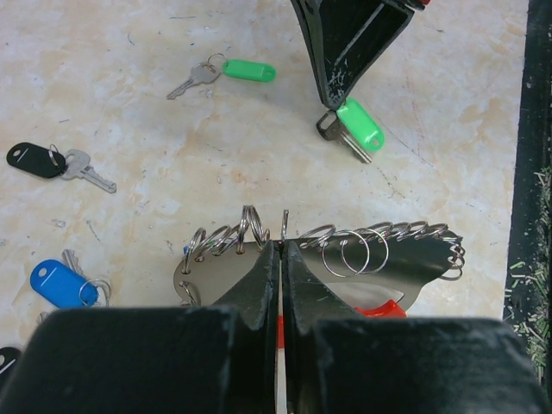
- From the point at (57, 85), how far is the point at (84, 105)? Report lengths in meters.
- 0.035 m
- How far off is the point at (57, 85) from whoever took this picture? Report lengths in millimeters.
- 287 mm
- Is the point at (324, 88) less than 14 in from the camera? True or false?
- true
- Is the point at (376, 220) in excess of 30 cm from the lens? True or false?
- false
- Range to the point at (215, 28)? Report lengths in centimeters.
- 32.6 cm
